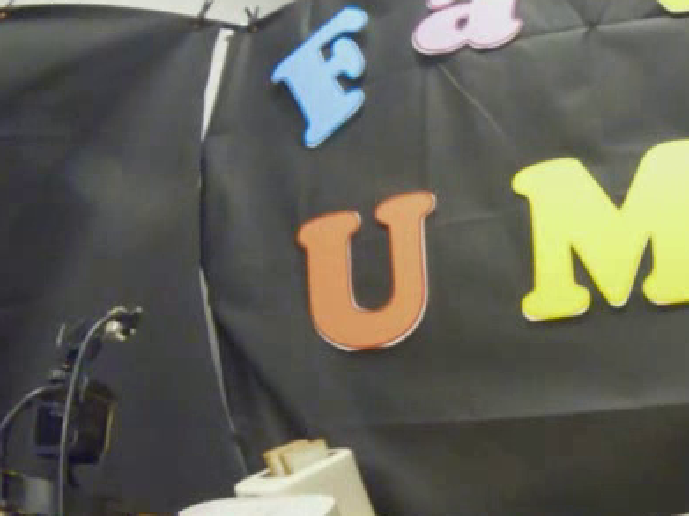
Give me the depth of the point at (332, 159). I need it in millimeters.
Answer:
around 1160 mm
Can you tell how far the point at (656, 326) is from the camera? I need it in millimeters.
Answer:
around 739 mm
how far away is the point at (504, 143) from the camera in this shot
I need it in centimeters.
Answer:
around 95.2 cm
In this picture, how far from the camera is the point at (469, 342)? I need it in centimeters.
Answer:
around 91.9 cm
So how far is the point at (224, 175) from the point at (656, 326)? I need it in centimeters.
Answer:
around 99.6 cm
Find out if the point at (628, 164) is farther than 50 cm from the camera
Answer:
yes
